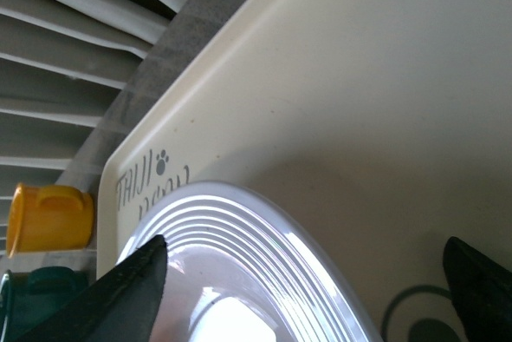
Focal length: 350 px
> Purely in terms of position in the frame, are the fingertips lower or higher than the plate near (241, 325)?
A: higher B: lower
A
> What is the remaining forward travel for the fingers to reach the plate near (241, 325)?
2.6 cm
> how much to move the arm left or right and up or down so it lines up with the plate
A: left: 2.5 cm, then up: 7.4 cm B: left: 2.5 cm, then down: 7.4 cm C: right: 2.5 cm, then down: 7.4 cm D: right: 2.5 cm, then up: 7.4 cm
B
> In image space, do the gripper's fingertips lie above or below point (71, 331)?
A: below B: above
B
